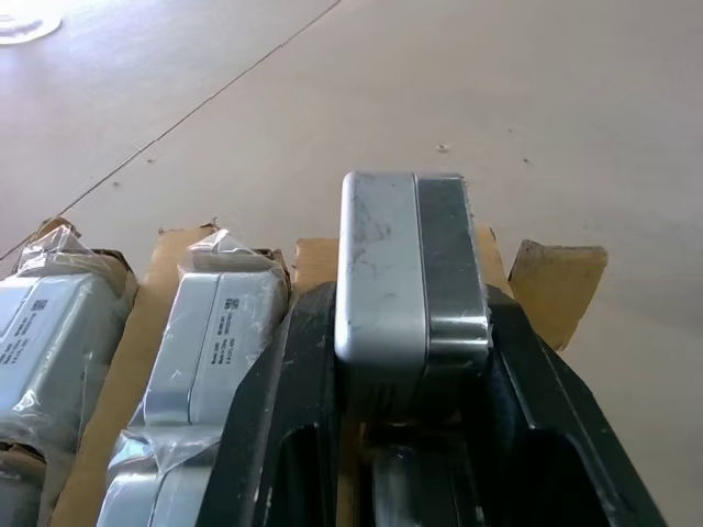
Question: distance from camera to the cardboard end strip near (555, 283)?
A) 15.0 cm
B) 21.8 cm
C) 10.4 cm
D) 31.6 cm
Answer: C

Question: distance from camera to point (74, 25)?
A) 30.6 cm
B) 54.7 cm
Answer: A

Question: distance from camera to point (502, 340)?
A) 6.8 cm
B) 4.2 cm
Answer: A

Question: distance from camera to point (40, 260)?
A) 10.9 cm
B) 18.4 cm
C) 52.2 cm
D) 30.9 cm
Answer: A

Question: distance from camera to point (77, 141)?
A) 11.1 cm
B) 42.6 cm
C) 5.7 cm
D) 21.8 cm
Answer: D

